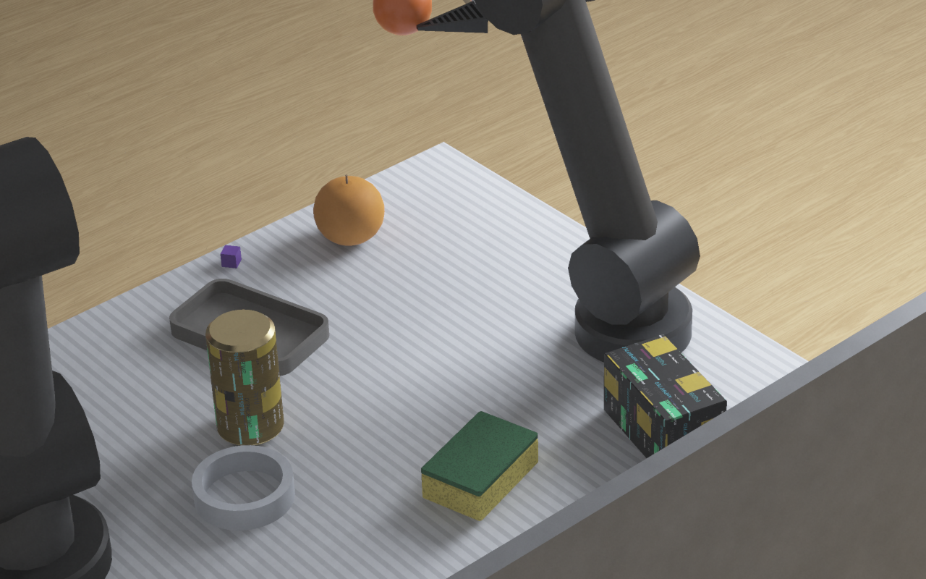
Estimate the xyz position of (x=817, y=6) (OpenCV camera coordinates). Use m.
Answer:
(0.677, -0.540, 4.402)

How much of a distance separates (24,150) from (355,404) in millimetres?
559

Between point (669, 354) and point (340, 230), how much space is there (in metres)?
0.436

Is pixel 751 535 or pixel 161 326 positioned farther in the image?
pixel 161 326

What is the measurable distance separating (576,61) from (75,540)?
651 millimetres

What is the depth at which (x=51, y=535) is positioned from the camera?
2.041m

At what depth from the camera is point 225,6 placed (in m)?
4.476

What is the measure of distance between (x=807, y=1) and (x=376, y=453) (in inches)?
95.61

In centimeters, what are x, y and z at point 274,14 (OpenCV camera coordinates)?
(-36.4, -53.0, 444.4)

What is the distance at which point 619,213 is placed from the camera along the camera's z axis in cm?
225.5

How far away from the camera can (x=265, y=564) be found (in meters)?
2.096

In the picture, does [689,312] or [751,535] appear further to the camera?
[689,312]

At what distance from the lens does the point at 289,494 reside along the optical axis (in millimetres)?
2149

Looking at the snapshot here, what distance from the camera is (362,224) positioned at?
247.1 centimetres

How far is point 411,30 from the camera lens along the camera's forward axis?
7.695 feet

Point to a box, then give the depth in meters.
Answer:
(657,394), 2.167 meters

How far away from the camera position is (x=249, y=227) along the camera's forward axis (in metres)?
3.844

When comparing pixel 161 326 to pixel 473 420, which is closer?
pixel 473 420

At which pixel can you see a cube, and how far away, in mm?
(231, 256), 2474 mm
